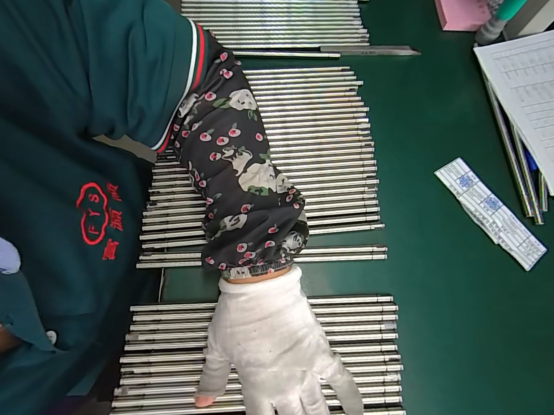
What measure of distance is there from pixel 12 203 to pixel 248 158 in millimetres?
145

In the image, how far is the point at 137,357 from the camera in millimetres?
241

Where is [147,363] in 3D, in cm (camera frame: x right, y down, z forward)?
(-11.3, 13.6, 24.1)

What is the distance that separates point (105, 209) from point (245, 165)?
124mm

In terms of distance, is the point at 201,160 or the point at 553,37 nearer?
the point at 201,160

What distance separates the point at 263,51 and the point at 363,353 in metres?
0.370

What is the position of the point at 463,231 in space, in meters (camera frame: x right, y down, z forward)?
(0.202, 0.025, 0.298)

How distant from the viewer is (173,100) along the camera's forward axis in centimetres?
20.5

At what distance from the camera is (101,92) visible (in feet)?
0.590

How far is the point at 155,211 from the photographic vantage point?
11.18 inches

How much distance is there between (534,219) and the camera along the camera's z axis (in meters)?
0.300

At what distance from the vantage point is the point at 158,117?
8.30 inches

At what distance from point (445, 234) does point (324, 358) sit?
185 millimetres

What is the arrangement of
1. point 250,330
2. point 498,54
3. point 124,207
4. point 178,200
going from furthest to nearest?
point 498,54, point 178,200, point 124,207, point 250,330

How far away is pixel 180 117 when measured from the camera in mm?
219

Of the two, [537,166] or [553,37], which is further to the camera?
[553,37]

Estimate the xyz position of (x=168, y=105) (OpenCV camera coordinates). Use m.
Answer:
(-0.081, -0.077, 0.207)

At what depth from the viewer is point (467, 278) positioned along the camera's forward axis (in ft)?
0.935

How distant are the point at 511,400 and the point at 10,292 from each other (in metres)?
0.389

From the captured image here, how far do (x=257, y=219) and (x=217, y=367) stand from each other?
125mm

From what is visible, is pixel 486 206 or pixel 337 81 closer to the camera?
pixel 486 206

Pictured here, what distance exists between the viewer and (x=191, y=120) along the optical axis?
0.214 metres

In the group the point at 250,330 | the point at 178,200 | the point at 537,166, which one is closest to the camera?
the point at 250,330
